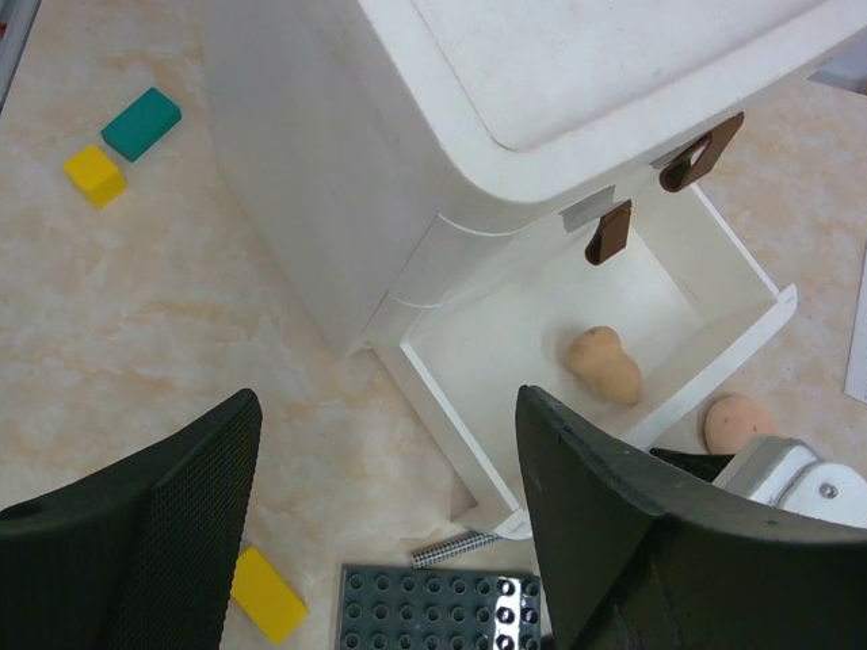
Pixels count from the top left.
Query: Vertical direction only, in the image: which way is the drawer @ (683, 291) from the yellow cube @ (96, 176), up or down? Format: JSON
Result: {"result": "down"}
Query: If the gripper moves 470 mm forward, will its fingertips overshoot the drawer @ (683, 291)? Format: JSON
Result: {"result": true}
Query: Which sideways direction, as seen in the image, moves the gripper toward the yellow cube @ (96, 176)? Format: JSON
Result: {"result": "left"}
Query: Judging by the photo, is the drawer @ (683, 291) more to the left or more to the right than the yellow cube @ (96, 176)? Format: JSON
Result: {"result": "right"}
